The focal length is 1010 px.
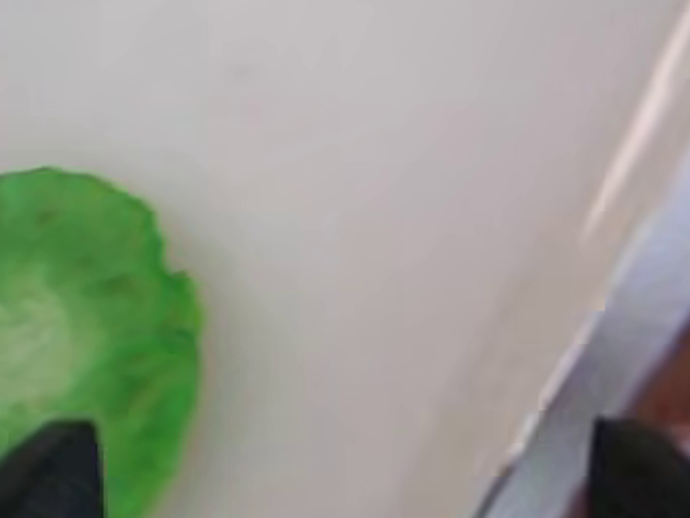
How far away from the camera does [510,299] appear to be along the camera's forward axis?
10.49 inches

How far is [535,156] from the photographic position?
0.885ft

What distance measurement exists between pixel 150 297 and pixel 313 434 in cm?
5.8

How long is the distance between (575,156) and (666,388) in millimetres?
80

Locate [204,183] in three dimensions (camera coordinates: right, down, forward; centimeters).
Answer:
(-4.1, -2.2, 29.5)

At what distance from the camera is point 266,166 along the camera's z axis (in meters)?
0.290

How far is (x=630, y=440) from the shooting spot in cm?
11.0

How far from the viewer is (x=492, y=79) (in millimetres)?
276

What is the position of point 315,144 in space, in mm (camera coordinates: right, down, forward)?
(-8, -33, 287)

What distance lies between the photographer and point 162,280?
27.3 cm

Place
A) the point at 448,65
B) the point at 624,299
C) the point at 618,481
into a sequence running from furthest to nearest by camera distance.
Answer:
the point at 448,65, the point at 624,299, the point at 618,481

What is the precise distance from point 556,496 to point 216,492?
93 millimetres

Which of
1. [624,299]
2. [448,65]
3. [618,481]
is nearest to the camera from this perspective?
[618,481]

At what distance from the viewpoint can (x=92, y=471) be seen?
116 millimetres

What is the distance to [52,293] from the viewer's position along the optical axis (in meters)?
0.272

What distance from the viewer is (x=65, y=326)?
0.270m

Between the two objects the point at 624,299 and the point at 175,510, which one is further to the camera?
the point at 175,510

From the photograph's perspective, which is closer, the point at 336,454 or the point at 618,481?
the point at 618,481

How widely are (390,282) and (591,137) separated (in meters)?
0.066

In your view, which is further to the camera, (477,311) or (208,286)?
(208,286)

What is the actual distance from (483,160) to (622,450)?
172 mm

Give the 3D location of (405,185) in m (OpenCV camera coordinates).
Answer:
(0.017, -0.020, 0.278)
